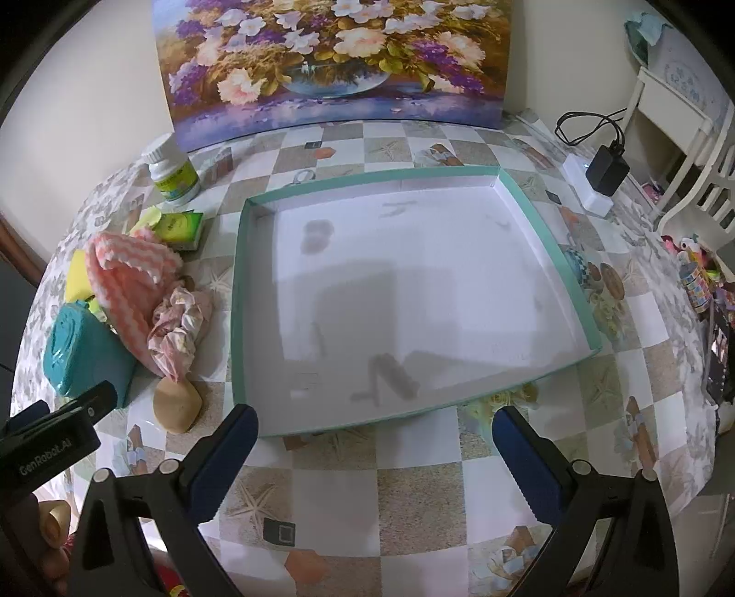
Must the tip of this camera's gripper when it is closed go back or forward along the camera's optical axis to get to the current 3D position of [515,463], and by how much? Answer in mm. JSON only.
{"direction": "back", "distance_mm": 46}

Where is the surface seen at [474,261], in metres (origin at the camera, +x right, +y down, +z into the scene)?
(0.098, -0.059, 0.253)

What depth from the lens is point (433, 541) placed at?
0.507ft

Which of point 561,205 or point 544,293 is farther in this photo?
point 561,205

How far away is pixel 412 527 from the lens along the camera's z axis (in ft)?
0.53

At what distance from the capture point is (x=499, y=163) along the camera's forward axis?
1.065 feet

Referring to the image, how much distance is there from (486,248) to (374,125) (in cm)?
29.0

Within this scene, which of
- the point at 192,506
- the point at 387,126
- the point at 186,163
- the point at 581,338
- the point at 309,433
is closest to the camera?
the point at 192,506

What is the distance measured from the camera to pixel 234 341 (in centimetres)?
19.7

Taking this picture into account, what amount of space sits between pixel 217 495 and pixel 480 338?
21.2 cm

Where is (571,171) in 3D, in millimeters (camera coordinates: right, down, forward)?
(325, -249, 326)

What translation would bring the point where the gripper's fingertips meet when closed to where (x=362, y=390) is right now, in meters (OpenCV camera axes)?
(-0.008, 0.013, 0.079)

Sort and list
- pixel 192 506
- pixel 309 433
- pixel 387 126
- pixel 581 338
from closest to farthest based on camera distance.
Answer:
pixel 192 506
pixel 309 433
pixel 581 338
pixel 387 126

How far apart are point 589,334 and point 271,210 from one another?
0.35 metres

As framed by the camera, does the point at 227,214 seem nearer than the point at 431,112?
Yes

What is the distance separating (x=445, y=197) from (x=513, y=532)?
334 millimetres

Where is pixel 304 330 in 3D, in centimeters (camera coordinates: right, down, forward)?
(-5.6, 0.6, 22.8)

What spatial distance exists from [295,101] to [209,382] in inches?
17.38

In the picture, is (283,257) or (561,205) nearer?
(283,257)

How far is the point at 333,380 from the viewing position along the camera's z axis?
0.21 meters

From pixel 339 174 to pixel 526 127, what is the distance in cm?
40.4

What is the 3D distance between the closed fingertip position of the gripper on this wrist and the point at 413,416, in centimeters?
8.4

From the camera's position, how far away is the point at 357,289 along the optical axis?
24.2 cm

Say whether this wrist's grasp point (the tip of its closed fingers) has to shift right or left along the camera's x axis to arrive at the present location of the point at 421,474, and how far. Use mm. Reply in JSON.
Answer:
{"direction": "right", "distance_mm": 34}

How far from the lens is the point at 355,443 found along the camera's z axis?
193 millimetres

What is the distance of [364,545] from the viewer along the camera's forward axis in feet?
0.51

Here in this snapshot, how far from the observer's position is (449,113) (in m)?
0.37
